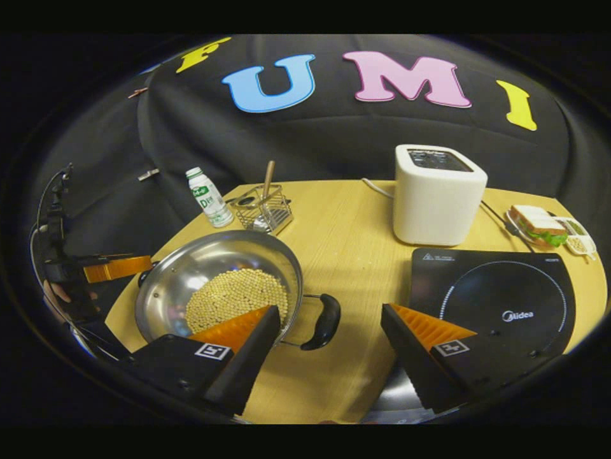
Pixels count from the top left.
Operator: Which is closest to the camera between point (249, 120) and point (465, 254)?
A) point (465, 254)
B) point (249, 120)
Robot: A) point (465, 254)
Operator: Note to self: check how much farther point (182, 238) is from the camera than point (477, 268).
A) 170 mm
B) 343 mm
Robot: B) 343 mm
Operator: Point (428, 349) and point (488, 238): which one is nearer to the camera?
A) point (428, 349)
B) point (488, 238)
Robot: A) point (428, 349)
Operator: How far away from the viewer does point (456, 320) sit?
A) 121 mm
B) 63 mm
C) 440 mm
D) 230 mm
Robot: A) 121 mm
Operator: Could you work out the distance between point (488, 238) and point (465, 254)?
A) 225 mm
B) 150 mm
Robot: B) 150 mm
